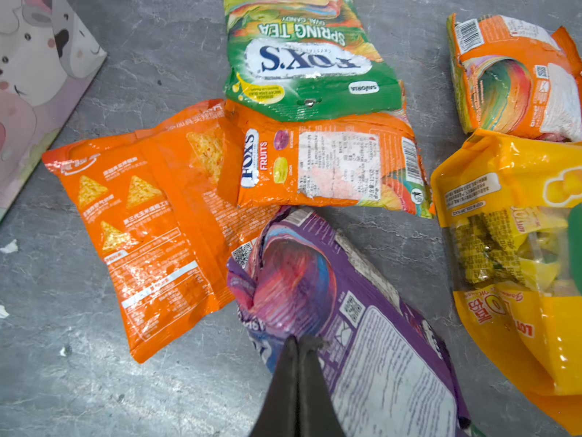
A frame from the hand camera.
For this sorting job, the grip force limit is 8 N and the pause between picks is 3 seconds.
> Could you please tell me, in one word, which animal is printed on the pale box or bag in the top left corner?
Cow
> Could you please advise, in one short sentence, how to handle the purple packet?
Grip it gently across its middle so that the flexible wrapper doesn't tear and the contents aren't crushed.
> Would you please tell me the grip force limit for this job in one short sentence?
The grip force limit is 8 N.
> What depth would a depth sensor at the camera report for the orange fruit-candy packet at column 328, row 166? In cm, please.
~17.3 cm
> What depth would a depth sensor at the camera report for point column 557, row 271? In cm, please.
~14.3 cm
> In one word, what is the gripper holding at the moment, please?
Nothing
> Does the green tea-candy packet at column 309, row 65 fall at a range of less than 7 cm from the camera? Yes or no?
No
